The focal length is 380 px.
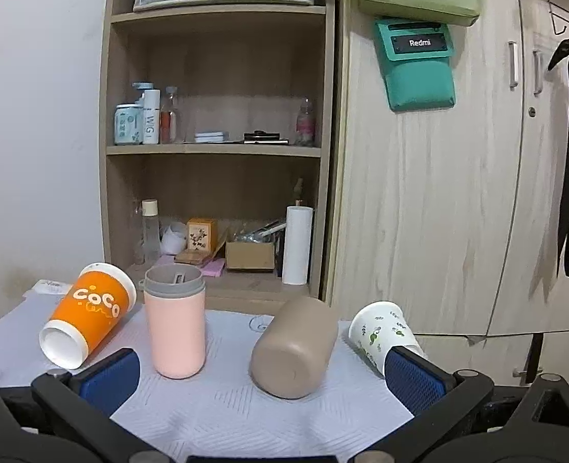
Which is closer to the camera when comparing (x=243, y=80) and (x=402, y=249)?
(x=402, y=249)

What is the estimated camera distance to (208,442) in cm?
28.1

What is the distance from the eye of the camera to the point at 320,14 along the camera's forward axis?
668 millimetres

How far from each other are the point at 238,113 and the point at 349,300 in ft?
1.855

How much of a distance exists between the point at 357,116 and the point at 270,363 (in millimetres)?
478

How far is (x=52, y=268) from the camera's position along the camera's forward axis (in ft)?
3.805

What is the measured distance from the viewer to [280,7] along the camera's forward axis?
0.662 m

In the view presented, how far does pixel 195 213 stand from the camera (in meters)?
1.031

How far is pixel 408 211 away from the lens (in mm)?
692

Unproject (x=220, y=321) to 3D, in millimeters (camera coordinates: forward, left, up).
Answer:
(499, 86, -121)

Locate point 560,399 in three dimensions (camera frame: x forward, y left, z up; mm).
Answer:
(67, -68, -38)

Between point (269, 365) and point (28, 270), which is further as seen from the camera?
point (28, 270)

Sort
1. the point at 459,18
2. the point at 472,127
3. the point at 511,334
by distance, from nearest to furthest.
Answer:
the point at 459,18, the point at 472,127, the point at 511,334

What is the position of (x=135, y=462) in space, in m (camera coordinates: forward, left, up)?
(0.050, 0.024, -0.037)

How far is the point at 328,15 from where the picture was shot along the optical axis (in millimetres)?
663

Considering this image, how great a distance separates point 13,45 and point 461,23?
52.98 inches

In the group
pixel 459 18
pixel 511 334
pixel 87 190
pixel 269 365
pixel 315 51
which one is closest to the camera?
pixel 269 365

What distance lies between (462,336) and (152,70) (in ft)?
3.364

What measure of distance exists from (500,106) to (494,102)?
0.058 ft

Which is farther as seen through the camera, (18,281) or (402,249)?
(18,281)

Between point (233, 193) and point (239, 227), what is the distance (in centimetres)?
9.4

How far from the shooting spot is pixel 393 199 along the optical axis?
2.253 feet

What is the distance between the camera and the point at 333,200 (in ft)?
2.337
